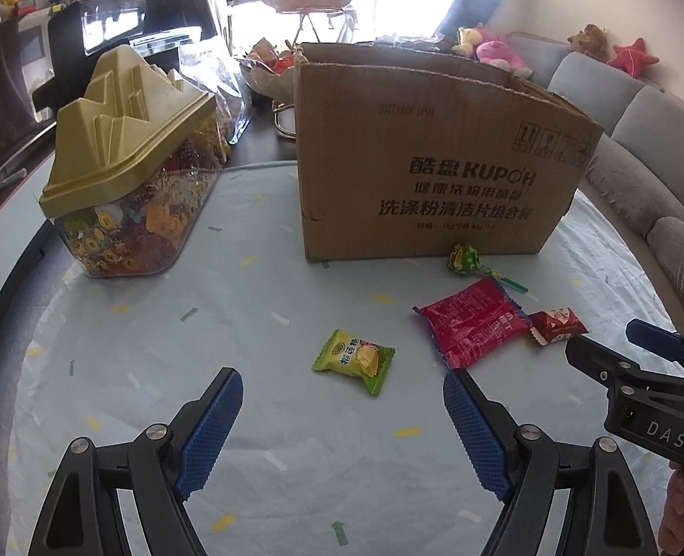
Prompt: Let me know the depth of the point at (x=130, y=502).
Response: 10.5 centimeters.

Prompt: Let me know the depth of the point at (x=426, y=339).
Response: 19.3 centimeters.

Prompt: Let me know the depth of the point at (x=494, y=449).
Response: 6.5 centimeters.

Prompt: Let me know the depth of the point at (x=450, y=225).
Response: 21.8 centimeters.

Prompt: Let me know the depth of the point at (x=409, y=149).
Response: 16.5 centimeters.

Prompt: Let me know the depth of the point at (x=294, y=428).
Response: 15.1 centimeters.

